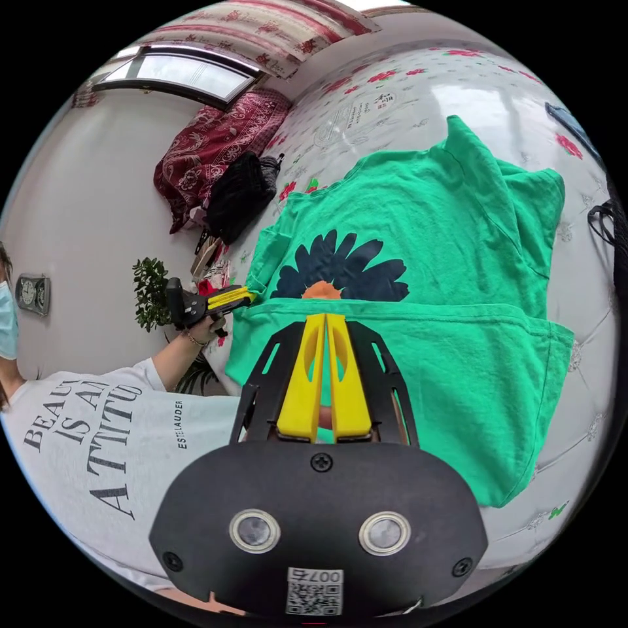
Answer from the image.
Can you tell how far pixel [239, 362] is from the camera (inches)? No need to be exact. Number only. Answer: 21
Which sits further from the lens, pixel [418, 173] or pixel [264, 295]? Answer: pixel [264, 295]
Give the depth of pixel [386, 318] relative to the camera. (in inches) No need to be exact. Number only. Answer: 10
Answer this for the image: pixel [212, 256] closer to the camera than pixel [150, 311]? Answer: No.
So how far is pixel [150, 311] from pixel [264, 295] (inches)? No need to be exact. Number only. Answer: 37
